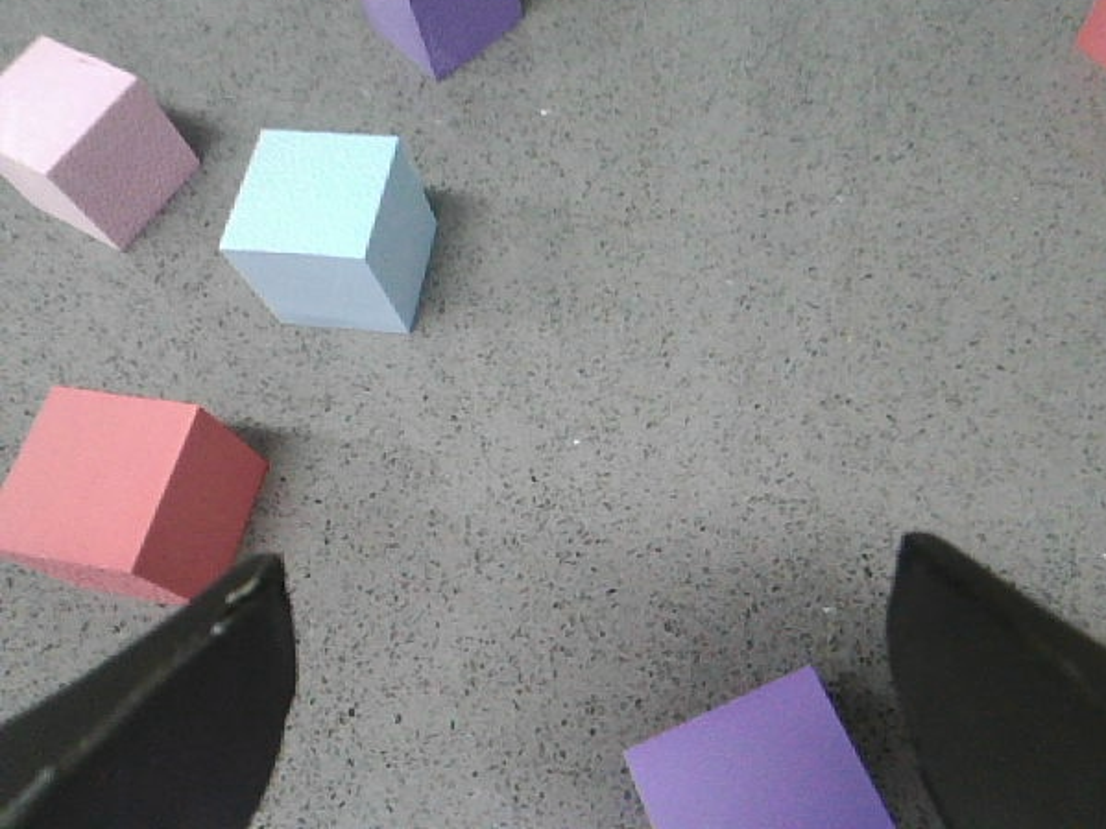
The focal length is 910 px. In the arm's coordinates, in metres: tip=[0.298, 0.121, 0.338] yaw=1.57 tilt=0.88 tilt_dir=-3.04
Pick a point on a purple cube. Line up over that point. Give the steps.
Purple cube: pixel (763, 770)
Spot straight below the gripper: (681, 762)
Gap right in the picture: about 0.022 m
Gap up in the picture: about -0.002 m
Picture right, in the arm's axes = (cos(yaw), sin(yaw)) = (cos(1.57), sin(1.57)) = (0.001, 1.000)
Picture up, in the arm's axes = (-sin(yaw), cos(yaw)) = (-1.000, 0.001)
Move = gap right * picture right + gap up * picture up = 0.022 * (0.001, 1.000) + (-0.002) * (-1.000, 0.001) = (0.002, 0.022) m
Target = tip + move = (0.298, 0.121) + (0.002, 0.022) = (0.300, 0.143) m
Length of the move = sqrt(0.002^2 + 0.022^2) = 0.022 m
Lined up already (within 0.02 m)? 0.022 >= 0.02, so no
